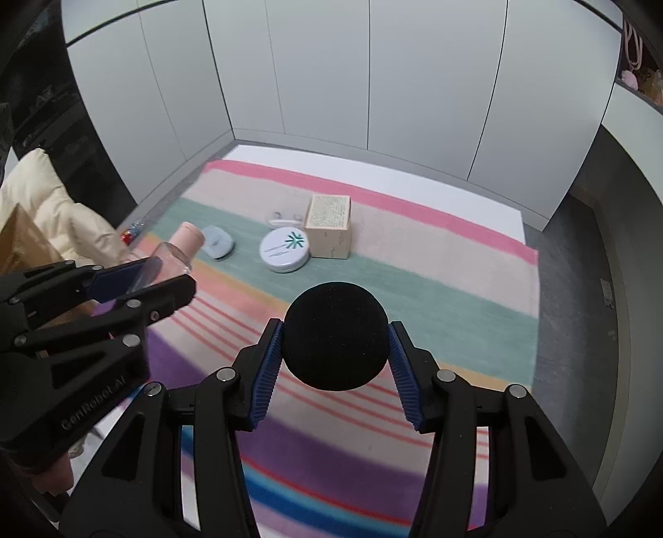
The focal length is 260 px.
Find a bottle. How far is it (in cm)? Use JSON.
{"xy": [171, 258], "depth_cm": 12.4}
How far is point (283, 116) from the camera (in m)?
1.13
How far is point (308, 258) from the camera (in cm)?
28.7
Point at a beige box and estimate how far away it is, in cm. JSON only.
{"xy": [327, 215], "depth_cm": 25.4}
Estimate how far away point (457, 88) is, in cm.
66.1
